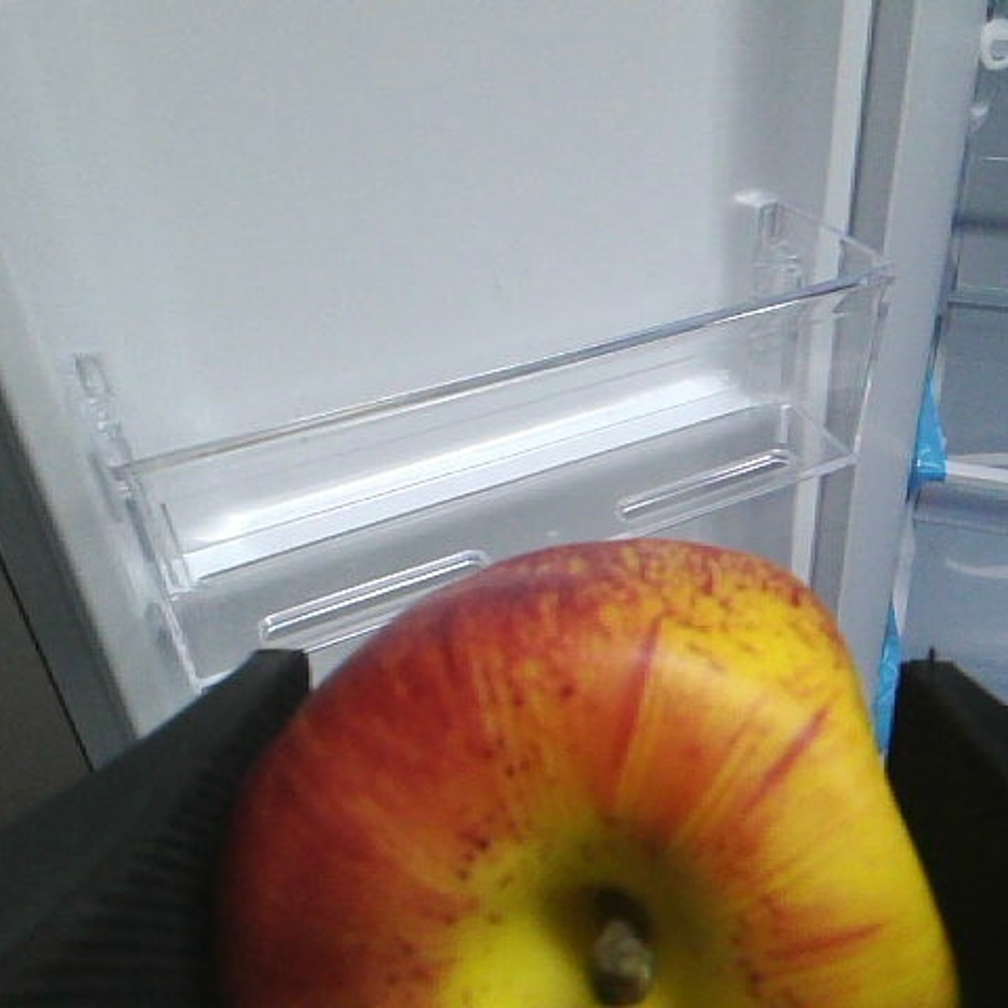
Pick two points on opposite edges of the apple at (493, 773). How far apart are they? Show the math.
True size ≈ 5.5 cm
Endpoints: (255, 773), (883, 773)
Size in pixels = 883 - 255 = 628 px
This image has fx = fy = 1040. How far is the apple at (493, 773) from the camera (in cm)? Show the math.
Depth = focal length × true size / size in pixels = 1040 × 5.5 / 628 = 9.1 cm
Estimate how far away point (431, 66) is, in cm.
34.2
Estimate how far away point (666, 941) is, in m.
0.088
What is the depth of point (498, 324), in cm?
39.8
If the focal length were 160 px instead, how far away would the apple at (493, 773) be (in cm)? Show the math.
Depth = focal length × true size / size in pixels = 160 × 5.5 / 628 = 1.4 cm
